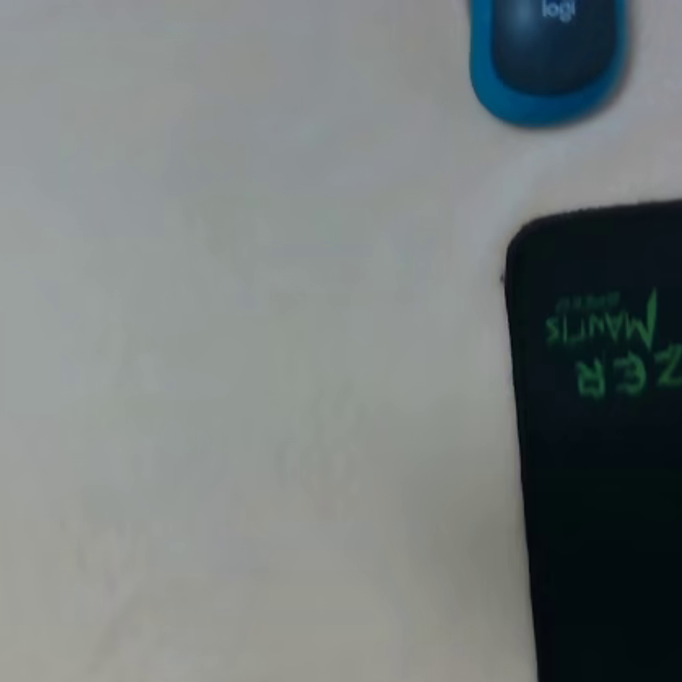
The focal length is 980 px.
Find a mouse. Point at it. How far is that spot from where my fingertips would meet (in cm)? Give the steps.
Where the fingertips would meet: pixel (304, 637), depth ≈ 12.4 cm
Mouse: pixel (549, 57), depth ≈ 33.6 cm
Ahead = object depth − fingertip depth = 33.6 − 12.4 = 21.2 cm
Right of the fingertips ≈ 8.8 cm
Down from the fingertips ≈ -14.5 cm
Distance = √(ahead² + right² + down²) = √(21.2² + 8.8² + (-14.5)²) = 27.2 cm
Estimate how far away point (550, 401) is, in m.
0.374
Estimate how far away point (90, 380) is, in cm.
37.9
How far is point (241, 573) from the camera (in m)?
0.384
